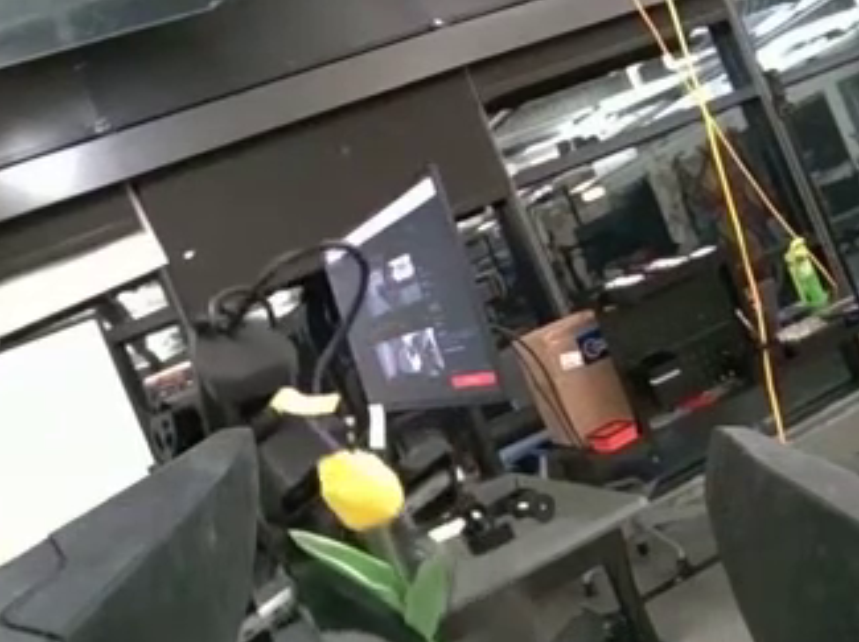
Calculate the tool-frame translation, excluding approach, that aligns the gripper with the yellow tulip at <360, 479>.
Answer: left 0.044 m, then down 0.191 m
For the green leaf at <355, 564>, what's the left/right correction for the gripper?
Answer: left 0.047 m
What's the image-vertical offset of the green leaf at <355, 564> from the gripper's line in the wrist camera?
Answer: down 0.237 m
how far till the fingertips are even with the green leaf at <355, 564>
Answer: 0.297 m
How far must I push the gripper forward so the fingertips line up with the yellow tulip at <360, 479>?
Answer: 0.310 m
